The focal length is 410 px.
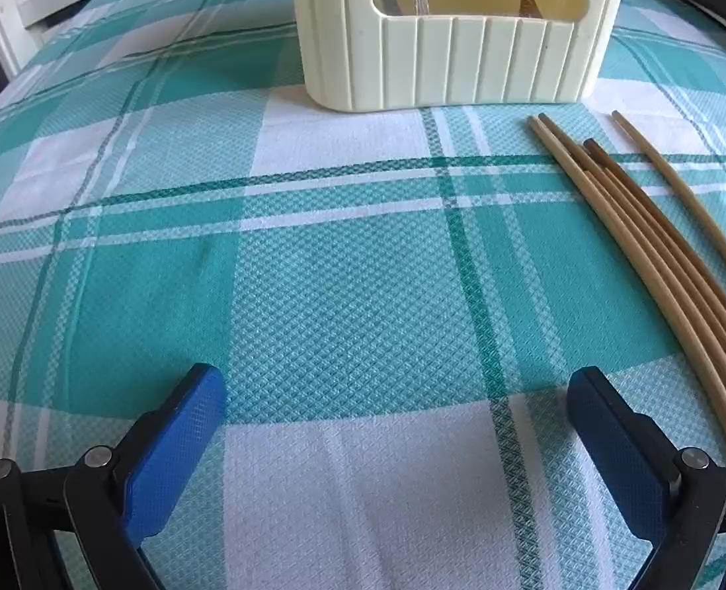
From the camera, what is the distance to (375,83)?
161 mm

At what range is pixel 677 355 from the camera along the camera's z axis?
106 millimetres

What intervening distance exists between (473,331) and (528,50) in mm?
130

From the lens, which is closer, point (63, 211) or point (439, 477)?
point (439, 477)

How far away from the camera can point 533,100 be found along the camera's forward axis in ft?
0.56

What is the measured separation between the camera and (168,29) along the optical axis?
26.4 centimetres

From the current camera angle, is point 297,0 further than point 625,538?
Yes

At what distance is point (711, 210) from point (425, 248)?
0.469ft

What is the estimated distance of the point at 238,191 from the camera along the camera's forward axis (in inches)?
6.01

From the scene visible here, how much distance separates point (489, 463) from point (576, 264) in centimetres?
7.5

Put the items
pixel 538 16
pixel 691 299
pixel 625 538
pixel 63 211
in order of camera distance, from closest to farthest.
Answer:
pixel 625 538 → pixel 691 299 → pixel 538 16 → pixel 63 211

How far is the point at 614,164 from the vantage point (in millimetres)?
147

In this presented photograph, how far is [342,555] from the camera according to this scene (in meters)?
0.09

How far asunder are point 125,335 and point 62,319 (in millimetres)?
36

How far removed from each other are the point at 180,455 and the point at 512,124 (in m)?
0.18

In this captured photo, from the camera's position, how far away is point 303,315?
0.410ft

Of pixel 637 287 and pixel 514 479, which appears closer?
pixel 514 479

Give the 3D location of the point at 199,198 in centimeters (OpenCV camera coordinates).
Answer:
(-6.7, -3.8, 15.3)

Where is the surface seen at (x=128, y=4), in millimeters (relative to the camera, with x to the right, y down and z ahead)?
(-298, -340, 341)

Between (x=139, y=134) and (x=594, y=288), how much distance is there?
0.730 feet

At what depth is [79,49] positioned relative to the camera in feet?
0.92

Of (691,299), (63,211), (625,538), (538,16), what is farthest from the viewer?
(63,211)

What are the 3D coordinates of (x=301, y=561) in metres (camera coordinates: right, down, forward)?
(-0.017, 0.069, 0.088)
